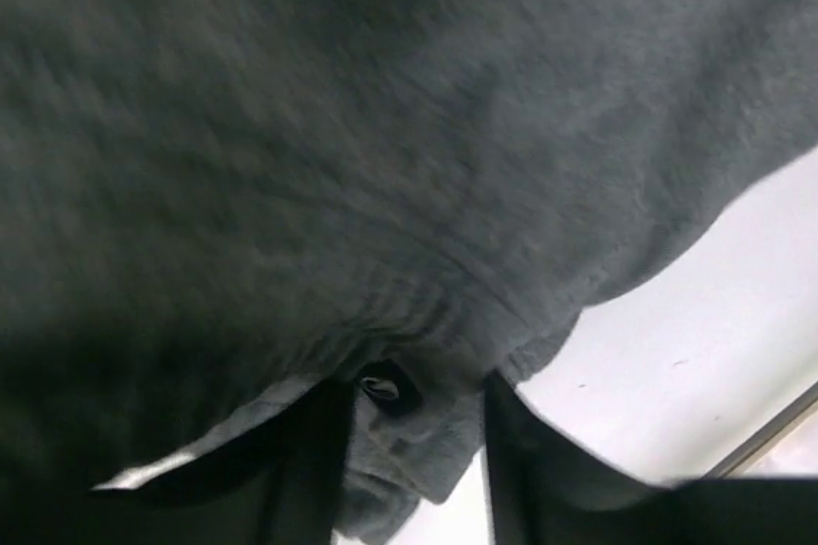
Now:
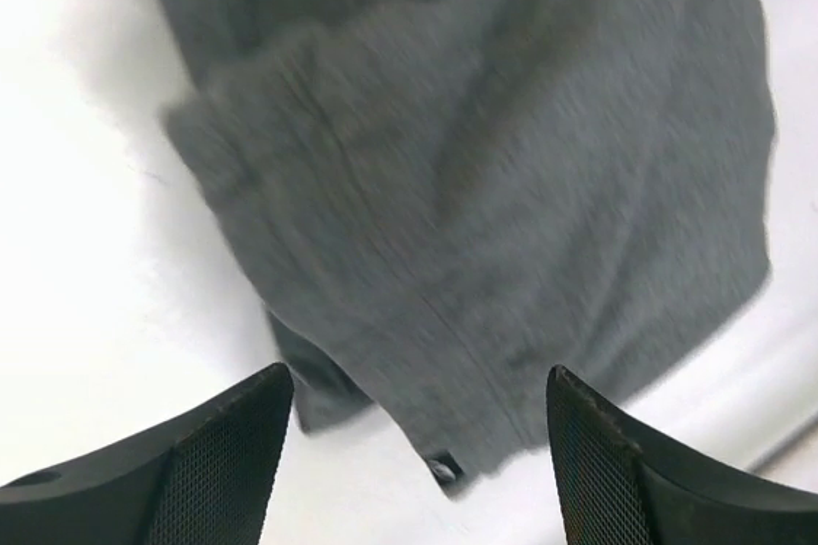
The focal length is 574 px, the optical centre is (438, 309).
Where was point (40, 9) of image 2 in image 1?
out of view
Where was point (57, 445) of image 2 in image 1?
out of view
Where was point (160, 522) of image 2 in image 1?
on the gripper
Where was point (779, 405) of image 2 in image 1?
out of view
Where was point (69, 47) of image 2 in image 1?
out of view
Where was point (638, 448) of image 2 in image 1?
on the gripper
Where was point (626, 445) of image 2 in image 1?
on the gripper
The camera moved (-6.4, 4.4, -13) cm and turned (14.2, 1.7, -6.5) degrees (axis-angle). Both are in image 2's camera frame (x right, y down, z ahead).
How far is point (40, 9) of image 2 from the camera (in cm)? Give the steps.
Match in image 1: out of view, so can't triangulate
Estimated depth ≈ 18.2 cm
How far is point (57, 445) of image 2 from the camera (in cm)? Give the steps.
Match in image 1: out of view, so can't triangulate
Estimated depth ≈ 23.9 cm
